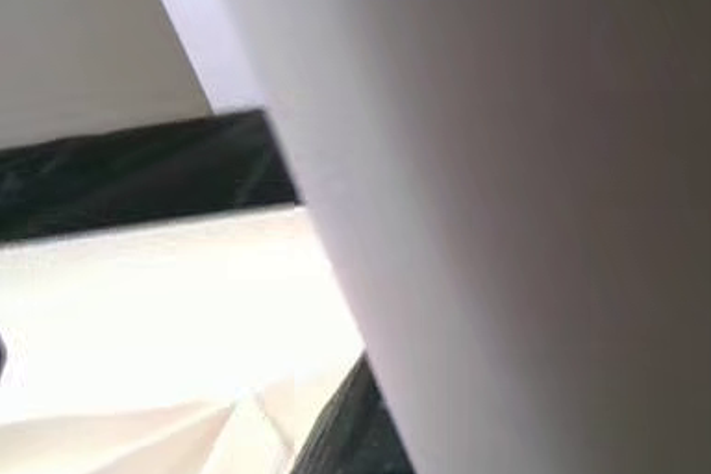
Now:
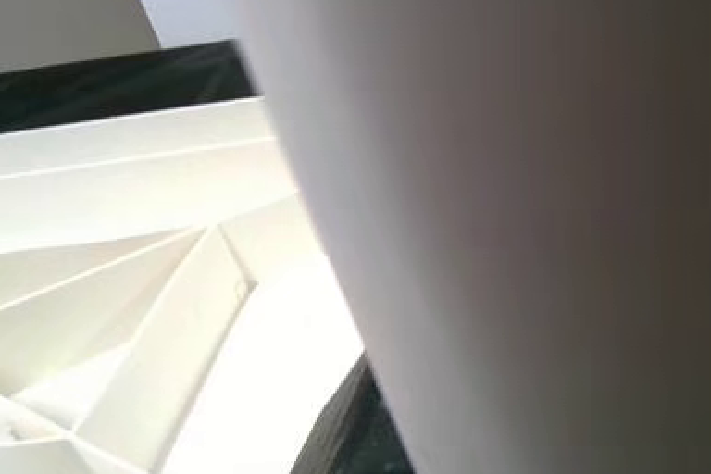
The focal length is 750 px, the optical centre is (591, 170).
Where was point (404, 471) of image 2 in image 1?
on the gripper
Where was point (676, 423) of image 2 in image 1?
out of view
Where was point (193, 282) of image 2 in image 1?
[233, 464]
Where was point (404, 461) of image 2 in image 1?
on the gripper
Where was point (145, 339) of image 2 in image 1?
out of view
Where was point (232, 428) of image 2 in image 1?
out of view
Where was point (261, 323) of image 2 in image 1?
out of view
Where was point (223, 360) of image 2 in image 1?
out of view
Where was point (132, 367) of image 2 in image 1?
out of view
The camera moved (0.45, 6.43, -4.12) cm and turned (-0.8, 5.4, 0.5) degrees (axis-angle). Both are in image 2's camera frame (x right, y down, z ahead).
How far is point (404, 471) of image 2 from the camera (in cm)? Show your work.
Same point in image 1: it moves with the camera, so can't triangulate
Depth by eye ≈ 6.4 cm
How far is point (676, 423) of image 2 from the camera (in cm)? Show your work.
Same point in image 1: out of view, so can't triangulate
Depth by eye ≈ 5.3 cm
